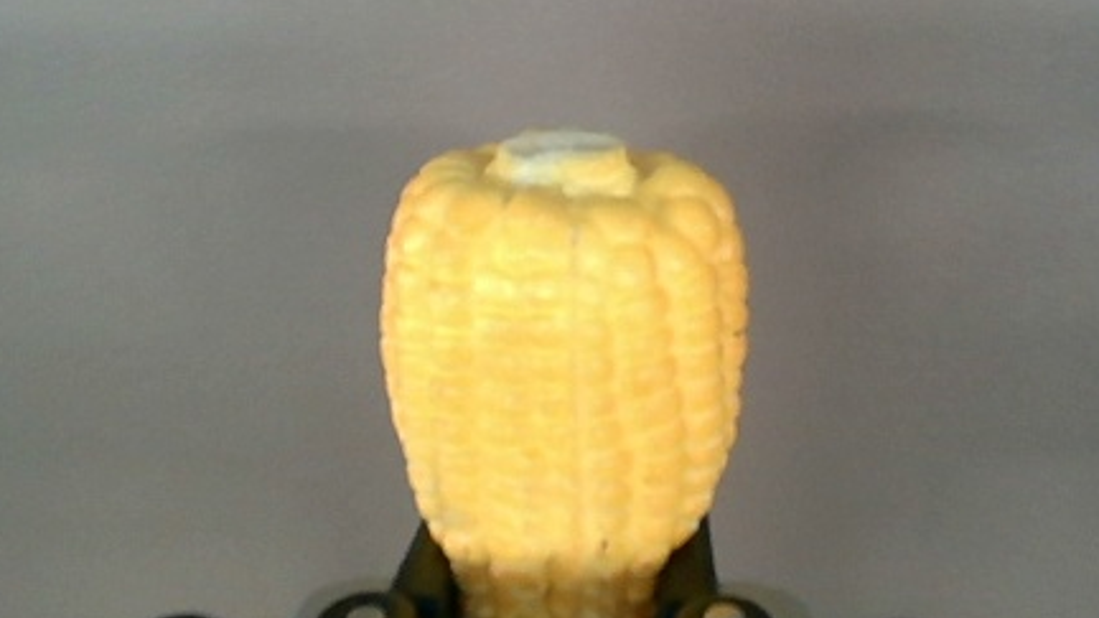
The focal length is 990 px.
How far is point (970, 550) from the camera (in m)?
0.261
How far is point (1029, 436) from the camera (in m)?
0.253
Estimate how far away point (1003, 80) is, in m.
0.233
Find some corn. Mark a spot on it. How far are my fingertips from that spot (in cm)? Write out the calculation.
Where the fingertips would meet: pixel (575, 545), depth ≈ 16.4 cm
Corn: pixel (563, 316), depth ≈ 11.1 cm
Ahead = object depth − fingertip depth = 11.1 − 16.4 = -5.3 cm
Right of the fingertips ≈ 0.2 cm
Down from the fingertips ≈ -4.5 cm
Distance = √(ahead² + right² + down²) = √((-5.3)² + 0.2² + (-4.5)²) = 7.0 cm
